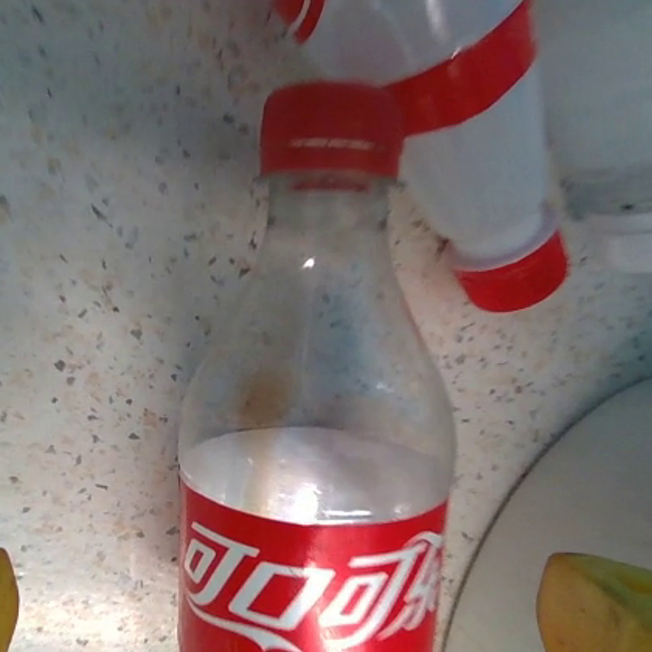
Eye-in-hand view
### Which edge of the image, right or left, should be trimmed inward to remove the white-labelled bottle seen at (651, 72) while keeping the red-capped cola bottle seen at (317, 444)?
Right.

### I want a half-size crop that includes the white-labelled bottle seen at (651, 72). Which half do I discard, right or left?
Left.

### If the items were listed from top to bottom as they appear in the image, would the red-capped cola bottle seen at (317, 444) come before the white-labelled bottle seen at (651, 72)?
No.

